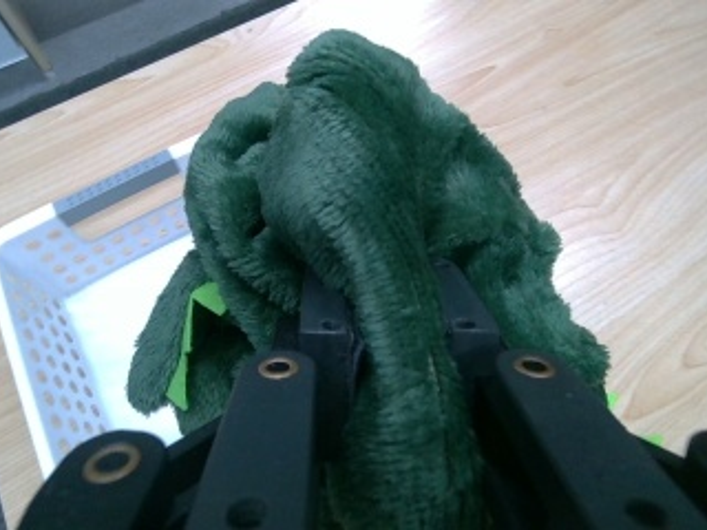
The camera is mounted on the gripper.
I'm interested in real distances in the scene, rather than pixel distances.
**Question:** Between the spot at x=677, y=444 and the spot at x=575, y=49, what's the distance?
**Answer:** 0.344 metres

**Question:** Now find how far the spot at x=138, y=475 is from the spot at x=544, y=49.
**Answer:** 0.499 metres

**Question:** depth of the spot at x=575, y=49
**Answer:** 0.452 metres

**Question:** Please report the distance between the lens and the spot at x=553, y=104.
**Answer:** 0.422 metres

**Question:** Depth-wise, which is further back, the spot at x=677, y=444 or the spot at x=544, y=49?
**Answer:** the spot at x=544, y=49

